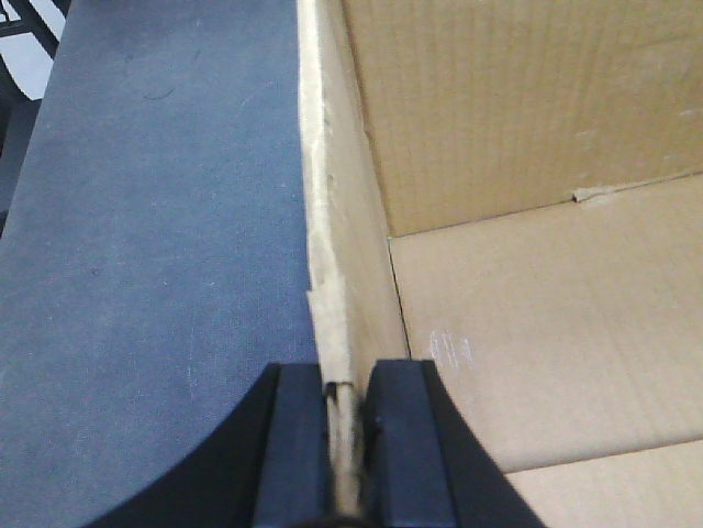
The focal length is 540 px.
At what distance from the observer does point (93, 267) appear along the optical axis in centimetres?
54.1

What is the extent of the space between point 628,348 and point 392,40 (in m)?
0.200

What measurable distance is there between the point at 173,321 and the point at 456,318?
0.934 feet

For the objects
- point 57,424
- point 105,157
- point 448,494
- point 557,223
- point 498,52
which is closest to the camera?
point 448,494

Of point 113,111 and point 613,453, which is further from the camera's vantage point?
point 113,111

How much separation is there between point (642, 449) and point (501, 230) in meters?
0.136

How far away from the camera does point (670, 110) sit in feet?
0.927

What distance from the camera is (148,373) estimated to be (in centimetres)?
46.4

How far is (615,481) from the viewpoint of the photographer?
0.250 m

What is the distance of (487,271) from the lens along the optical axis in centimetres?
31.9

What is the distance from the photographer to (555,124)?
0.282m

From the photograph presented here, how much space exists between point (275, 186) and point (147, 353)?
200 mm

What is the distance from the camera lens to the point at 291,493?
7.3cm

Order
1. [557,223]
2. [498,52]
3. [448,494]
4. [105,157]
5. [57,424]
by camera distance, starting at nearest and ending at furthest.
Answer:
1. [448,494]
2. [498,52]
3. [557,223]
4. [57,424]
5. [105,157]

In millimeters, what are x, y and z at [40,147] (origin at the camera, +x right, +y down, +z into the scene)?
(-361, -111, 661)

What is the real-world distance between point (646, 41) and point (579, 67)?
0.095 ft

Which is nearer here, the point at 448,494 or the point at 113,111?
the point at 448,494

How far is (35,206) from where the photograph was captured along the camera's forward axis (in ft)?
1.975

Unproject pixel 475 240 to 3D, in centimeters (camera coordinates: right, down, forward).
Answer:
(8.4, 0.1, 33.3)

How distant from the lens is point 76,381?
0.466m

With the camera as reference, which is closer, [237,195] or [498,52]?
[498,52]

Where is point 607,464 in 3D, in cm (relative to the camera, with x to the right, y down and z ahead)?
(12.6, 10.6, 25.6)

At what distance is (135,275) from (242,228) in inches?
4.39
